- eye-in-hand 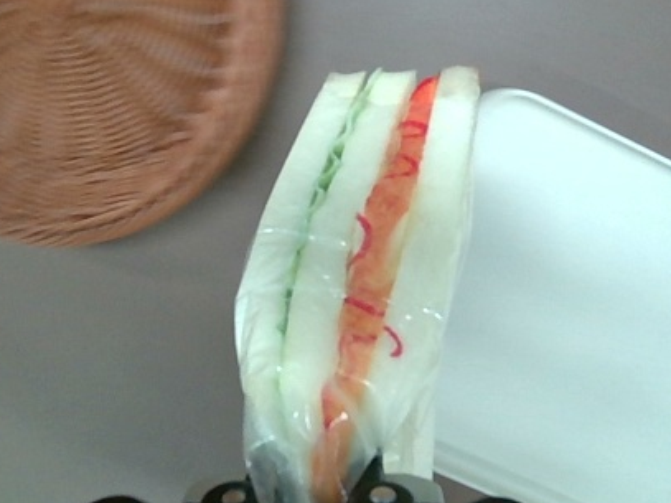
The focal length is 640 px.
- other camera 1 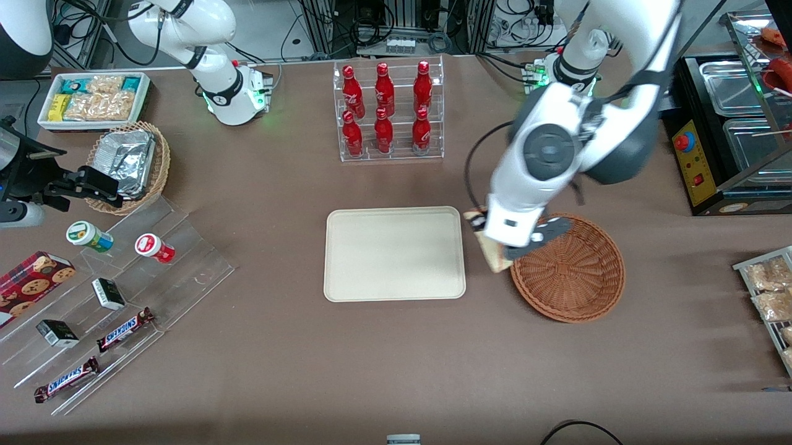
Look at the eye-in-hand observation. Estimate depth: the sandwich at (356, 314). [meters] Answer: Roughly 0.144 m.
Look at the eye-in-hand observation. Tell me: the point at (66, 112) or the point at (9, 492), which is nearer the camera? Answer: The point at (66, 112).
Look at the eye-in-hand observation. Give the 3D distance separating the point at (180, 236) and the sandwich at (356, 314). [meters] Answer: Roughly 0.321 m.
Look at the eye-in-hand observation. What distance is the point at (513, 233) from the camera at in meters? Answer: Roughly 0.414 m.
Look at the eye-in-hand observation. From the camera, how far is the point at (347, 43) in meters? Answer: Roughly 0.394 m.
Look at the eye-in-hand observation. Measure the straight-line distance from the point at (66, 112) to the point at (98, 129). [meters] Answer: Roughly 0.022 m.
